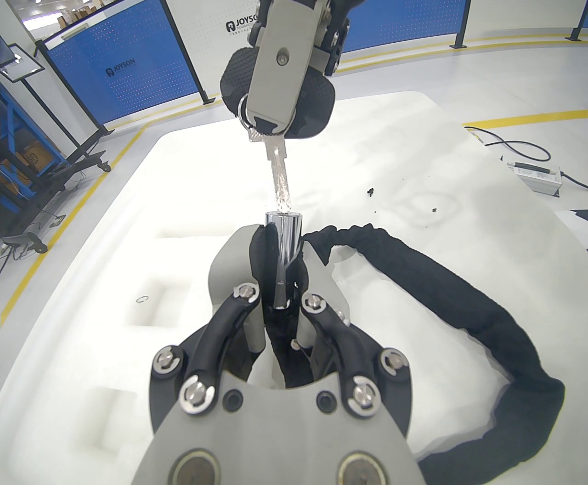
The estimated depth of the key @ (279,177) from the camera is 114 millimeters.
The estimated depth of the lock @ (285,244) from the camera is 115 millimeters.
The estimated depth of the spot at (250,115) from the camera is 103 millimeters.
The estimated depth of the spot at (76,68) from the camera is 2258 millimeters.
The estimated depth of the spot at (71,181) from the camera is 2111 millimeters.
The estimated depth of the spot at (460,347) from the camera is 156 millimeters.
